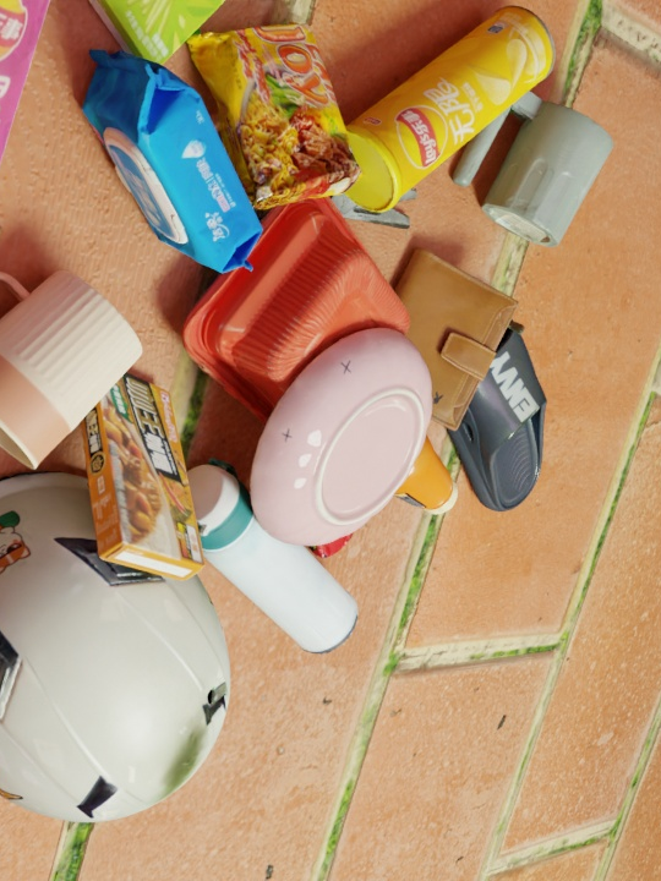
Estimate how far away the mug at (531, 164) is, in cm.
100.4
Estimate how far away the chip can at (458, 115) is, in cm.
89.6
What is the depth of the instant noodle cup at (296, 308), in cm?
87.8
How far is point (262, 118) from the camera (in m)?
0.769
